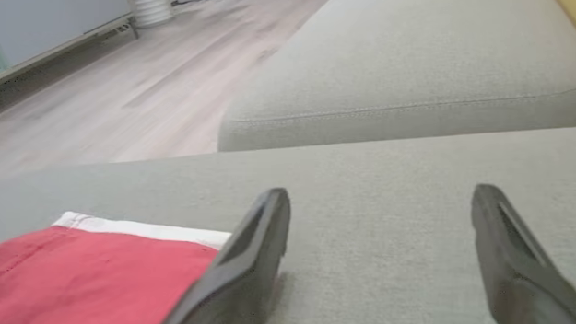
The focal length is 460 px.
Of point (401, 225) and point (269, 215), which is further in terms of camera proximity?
point (401, 225)

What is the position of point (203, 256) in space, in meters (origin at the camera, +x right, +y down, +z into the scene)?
(-0.046, 0.053, 0.266)

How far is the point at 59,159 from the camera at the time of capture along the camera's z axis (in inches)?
65.84

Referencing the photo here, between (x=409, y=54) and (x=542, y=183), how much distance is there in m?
0.388

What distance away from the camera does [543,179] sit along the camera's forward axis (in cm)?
29.5

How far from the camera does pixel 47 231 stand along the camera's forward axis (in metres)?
0.309

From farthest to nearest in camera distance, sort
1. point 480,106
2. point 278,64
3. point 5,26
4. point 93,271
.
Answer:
point 5,26 > point 278,64 > point 480,106 > point 93,271

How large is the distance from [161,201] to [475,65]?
0.416 m

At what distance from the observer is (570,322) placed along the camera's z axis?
0.207ft

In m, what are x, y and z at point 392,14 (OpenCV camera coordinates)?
(0.192, -0.275, 0.823)

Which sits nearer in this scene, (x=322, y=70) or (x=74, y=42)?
(x=322, y=70)

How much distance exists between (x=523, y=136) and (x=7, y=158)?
1887 mm

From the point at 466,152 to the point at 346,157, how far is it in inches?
4.27

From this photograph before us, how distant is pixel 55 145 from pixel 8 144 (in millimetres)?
268

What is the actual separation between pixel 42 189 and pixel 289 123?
293mm

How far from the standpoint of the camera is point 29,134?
6.532 feet

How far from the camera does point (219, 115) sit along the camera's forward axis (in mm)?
1660

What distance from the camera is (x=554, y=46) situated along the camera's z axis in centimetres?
57.5

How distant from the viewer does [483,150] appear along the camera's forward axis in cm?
35.8

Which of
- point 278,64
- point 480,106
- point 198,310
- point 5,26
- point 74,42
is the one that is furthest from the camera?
point 74,42

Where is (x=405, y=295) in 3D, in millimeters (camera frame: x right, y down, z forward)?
(64, 74, 243)

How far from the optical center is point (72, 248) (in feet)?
0.943

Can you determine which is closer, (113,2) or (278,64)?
(278,64)
